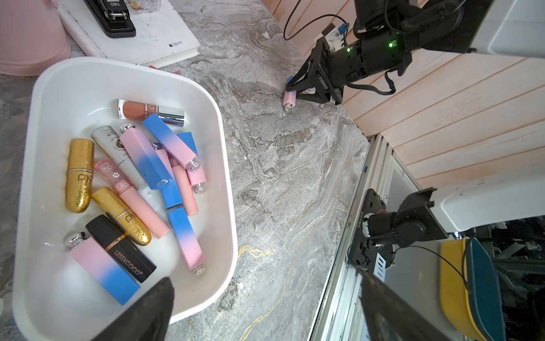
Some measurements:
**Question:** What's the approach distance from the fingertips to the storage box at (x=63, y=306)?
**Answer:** 0.036 metres

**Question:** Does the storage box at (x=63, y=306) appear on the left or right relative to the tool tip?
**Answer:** left

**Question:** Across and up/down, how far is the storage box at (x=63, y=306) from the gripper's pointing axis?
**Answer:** 0.177 metres left / 0.081 metres down

